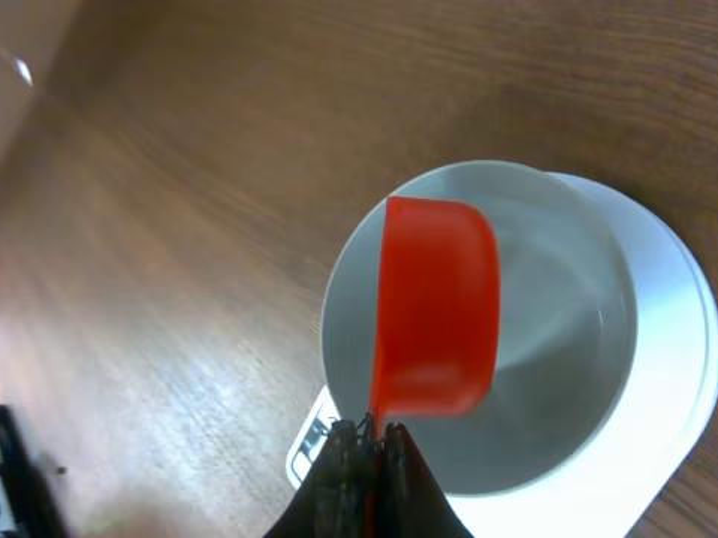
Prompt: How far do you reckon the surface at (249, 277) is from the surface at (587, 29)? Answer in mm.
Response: 273 mm

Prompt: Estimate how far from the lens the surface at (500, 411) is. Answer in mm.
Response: 198 mm

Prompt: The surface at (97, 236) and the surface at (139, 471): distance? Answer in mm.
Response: 259 mm

